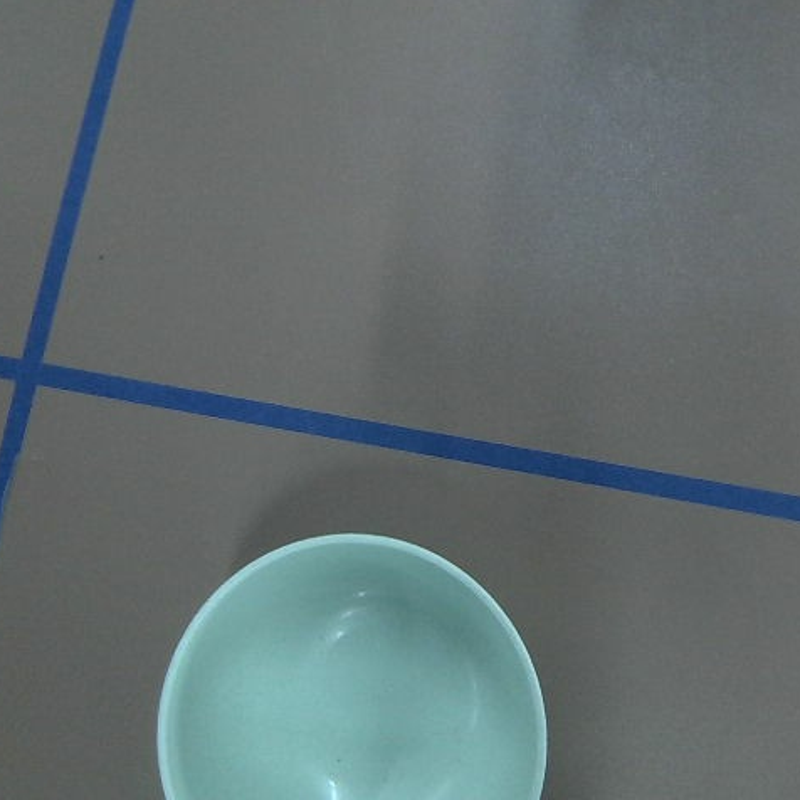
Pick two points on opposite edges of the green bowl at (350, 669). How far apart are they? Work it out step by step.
Real span ≈ 12.6 cm
Opposite edges: (170, 667), (531, 667)
Span in the image = 531 − 170 = 361 px
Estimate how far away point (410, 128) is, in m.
0.344
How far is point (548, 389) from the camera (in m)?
0.326
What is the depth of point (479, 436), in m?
0.326
